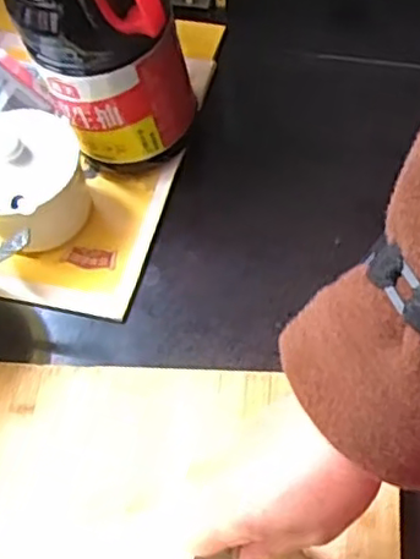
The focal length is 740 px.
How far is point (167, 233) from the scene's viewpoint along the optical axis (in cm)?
63.4

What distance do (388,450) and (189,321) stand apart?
0.964 ft

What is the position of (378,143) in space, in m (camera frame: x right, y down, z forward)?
(0.149, -0.120, 0.656)

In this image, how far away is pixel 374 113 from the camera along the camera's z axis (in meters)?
0.67

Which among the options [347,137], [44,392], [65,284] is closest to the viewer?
[44,392]

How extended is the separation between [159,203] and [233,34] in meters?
0.22

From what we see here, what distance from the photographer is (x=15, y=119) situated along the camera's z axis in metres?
0.60

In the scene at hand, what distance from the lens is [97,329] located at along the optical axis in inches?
23.52

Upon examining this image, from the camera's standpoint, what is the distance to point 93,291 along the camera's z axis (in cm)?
60.3

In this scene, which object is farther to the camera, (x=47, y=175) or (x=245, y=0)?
(x=245, y=0)

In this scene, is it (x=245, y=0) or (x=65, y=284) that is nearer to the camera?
(x=65, y=284)

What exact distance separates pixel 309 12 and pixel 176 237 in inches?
15.41

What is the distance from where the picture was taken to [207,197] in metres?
0.66

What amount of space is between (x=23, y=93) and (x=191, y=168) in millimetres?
164

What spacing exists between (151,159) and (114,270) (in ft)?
0.35

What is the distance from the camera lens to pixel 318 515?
0.34m

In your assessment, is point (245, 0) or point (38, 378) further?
point (245, 0)

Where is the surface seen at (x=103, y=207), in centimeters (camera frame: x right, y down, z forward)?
(-9.0, -6.1, 64.6)

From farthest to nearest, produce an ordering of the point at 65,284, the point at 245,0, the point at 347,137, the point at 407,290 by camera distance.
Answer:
1. the point at 245,0
2. the point at 347,137
3. the point at 65,284
4. the point at 407,290

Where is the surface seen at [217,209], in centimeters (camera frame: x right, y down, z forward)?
(0.7, -6.0, 65.1)

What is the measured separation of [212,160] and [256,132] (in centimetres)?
5.0

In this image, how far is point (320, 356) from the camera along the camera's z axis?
328 millimetres

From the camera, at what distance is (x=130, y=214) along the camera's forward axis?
632mm
